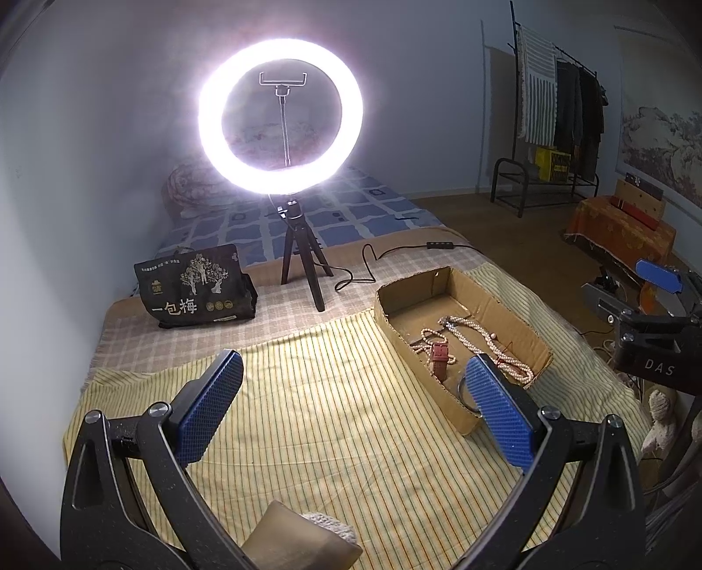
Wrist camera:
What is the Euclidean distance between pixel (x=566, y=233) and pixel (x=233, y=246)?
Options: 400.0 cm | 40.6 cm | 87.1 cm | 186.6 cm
186.6 cm
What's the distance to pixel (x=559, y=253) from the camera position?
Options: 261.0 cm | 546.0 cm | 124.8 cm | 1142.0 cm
124.8 cm
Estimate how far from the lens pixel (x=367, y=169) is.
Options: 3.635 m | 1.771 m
1.771 m
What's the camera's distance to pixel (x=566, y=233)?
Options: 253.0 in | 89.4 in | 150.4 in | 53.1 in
53.1 in
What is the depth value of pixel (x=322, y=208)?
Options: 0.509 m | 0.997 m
0.997 m
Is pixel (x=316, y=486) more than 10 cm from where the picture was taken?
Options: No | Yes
Yes
